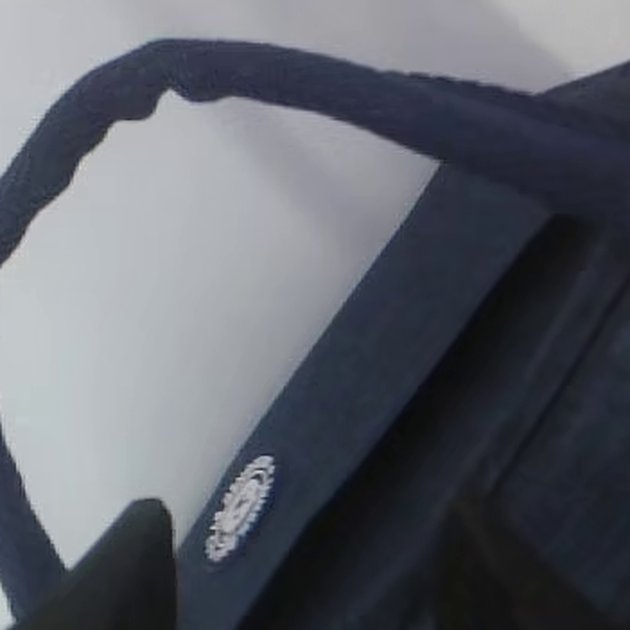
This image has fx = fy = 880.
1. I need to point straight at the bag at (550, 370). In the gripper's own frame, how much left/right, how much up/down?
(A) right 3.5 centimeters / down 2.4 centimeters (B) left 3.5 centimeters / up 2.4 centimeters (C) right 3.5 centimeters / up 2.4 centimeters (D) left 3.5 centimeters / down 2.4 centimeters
C
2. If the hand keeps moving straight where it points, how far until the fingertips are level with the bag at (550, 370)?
1.8 centimeters
